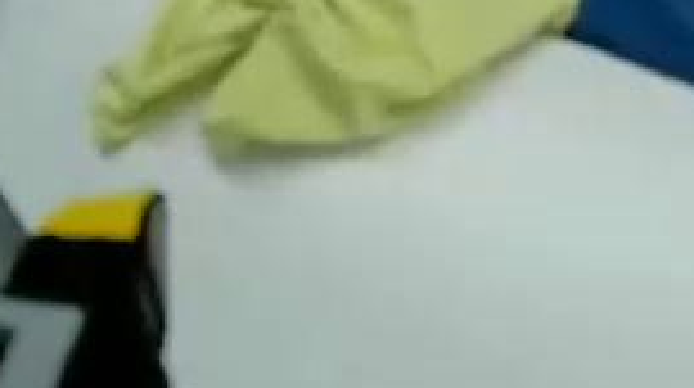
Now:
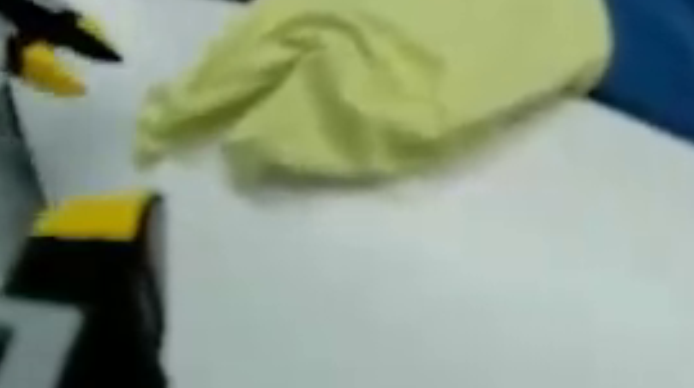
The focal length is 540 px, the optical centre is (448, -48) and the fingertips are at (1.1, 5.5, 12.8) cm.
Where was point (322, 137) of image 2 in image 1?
[306, 106]
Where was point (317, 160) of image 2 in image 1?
[304, 133]
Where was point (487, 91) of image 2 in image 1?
[467, 41]
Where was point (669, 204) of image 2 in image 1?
[656, 140]
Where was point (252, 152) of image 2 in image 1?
[232, 130]
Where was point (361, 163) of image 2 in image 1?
[350, 129]
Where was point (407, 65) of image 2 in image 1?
[378, 17]
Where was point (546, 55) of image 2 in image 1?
out of view
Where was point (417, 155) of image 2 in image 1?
[403, 113]
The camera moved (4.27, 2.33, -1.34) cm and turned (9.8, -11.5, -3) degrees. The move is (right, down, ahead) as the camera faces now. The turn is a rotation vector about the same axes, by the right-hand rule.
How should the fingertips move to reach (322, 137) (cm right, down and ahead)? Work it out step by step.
Same point in image 1: (306, 106)
Lens distortion: small
Without the rotation = (306, 106) rotated by (-9.8, 11.5, 3) degrees = (402, 200)
Shift in x = 402 - 322 = 80 px
Pixels from centre = 402 - 448 = -46 px
Depth = (focal length · move right - pixels from centre · move ahead) / shift = (540 · 4.27 - (-46) · (-1.34)) / 80 = (2305.8 - 61.64) / 80 = 2244.16 / 80 = 28.1 cm
Right of the camera ≈ -7.0 cm
Down from the camera ≈ 10.2 cm
Offset = (right, down, depth) - fingertips = (-7.0, 10.2, 28.1) - (1.1, 5.5, 12.8) = (-8.1, 4.7, 15.3) cm
Between the fingers? no
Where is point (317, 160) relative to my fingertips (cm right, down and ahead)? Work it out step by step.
Same point in image 1: (304, 133)
Lens distortion: large, but it has little effect on this depth
Without the rotation = (304, 133) rotated by (-9.8, 11.5, 3) degrees = (398, 229)
Shift in x = 398 - 317 = 81 px
Pixels from centre = 398 - 448 = -50 px
Depth = (focal length · move right - pixels from centre · move ahead) / shift = (540 · 4.27 - (-50) · (-1.34)) / 81 = (2305.8 - 67) / 81 = 2238.8 / 81 = 27.6 cm
Right of the camera ≈ -7.2 cm
Down from the camera ≈ 11.5 cm
Offset = (right, down, depth) - fingertips = (-7.2, 11.5, 27.6) - (1.1, 5.5, 12.8) = (-8.3, 6.0, 14.8) cm
Between the fingers? no
